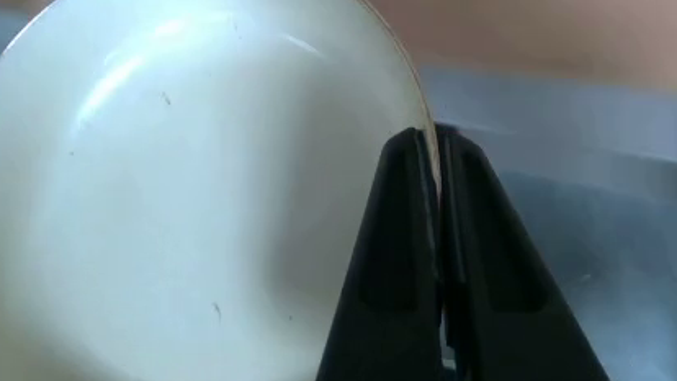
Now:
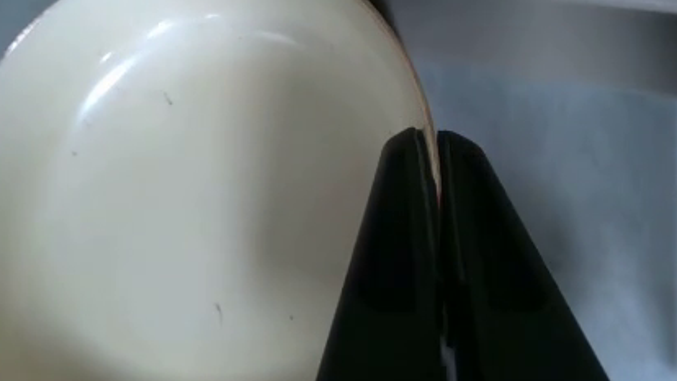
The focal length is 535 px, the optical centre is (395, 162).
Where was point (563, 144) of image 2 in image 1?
[606, 242]
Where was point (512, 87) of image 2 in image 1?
[561, 190]
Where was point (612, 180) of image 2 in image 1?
[650, 277]
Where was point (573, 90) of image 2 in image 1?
[615, 196]
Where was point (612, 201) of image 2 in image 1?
[650, 296]
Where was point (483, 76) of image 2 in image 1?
[535, 179]
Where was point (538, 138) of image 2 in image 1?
[584, 235]
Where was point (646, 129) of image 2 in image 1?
out of view
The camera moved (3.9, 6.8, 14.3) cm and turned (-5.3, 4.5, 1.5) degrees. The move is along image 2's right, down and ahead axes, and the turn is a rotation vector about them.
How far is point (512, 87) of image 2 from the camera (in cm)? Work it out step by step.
In image 1: (561, 190)
Lens distortion: small
With the camera's turn undone = (561, 190) rotated by (5.3, -4.5, -1.5) degrees = (516, 137)
Shift in y = 137 - 87 = 50 px
Pixels from centre = 137 - 162 = -25 px
Depth = (focal length × move down - pixels from centre × move ahead) / shift = (535 × 6.8 - (-25) × 14.3) / 50 = (3638 - (-357.5)) / 50 = 3995.5 / 50 = 79.9 cm
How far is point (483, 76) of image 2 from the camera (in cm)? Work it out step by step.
In image 1: (535, 179)
Lens distortion: small
With the camera's turn undone = (535, 179) rotated by (5.3, -4.5, -1.5) degrees = (491, 127)
Shift in y = 127 - 76 = 51 px
Pixels from centre = 127 - 162 = -35 px
Depth = (focal length × move down - pixels from centre × move ahead) / shift = (535 × 6.8 - (-35) × 14.3) / 51 = (3638 - (-500.5)) / 51 = 4138.5 / 51 = 81.1 cm
